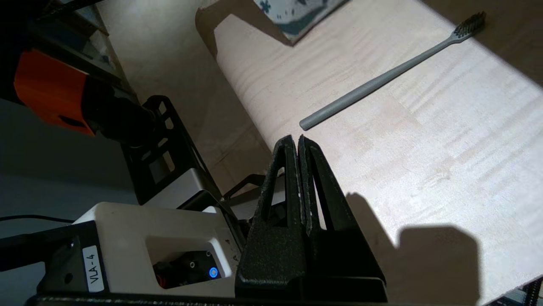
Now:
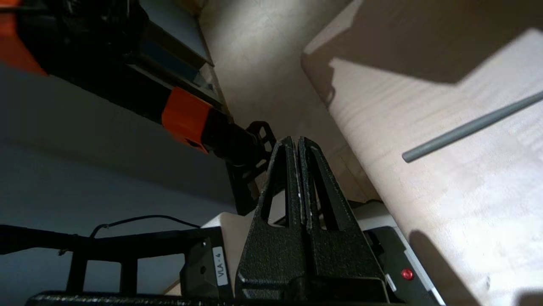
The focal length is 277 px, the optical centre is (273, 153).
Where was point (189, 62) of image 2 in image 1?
[75, 28]
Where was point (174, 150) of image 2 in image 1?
[59, 134]
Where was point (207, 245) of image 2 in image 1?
[76, 245]
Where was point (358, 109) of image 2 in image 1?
[256, 76]
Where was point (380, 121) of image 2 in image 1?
[278, 89]
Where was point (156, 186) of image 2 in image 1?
[35, 179]
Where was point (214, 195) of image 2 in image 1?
[118, 183]
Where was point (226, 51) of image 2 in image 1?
[122, 17]
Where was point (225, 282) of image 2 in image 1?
[101, 288]
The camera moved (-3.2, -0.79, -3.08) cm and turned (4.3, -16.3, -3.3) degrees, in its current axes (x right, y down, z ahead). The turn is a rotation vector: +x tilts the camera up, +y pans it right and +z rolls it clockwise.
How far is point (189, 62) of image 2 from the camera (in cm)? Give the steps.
In image 1: (75, 28)
Lens distortion: small
Without the rotation = (75, 28) rotated by (-4.3, 16.3, 3.3) degrees = (185, 60)
Parallax in x = 185 − 189 = -4 px, too small to triangulate
Depth ≈ 189.0 cm
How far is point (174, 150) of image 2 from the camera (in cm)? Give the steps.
In image 1: (59, 134)
Lens distortion: small
Without the rotation = (59, 134) rotated by (-4.3, 16.3, 3.3) degrees = (166, 148)
Parallax in x = 166 − 174 = -8 px, too small to triangulate
Depth ≈ 120.0 cm
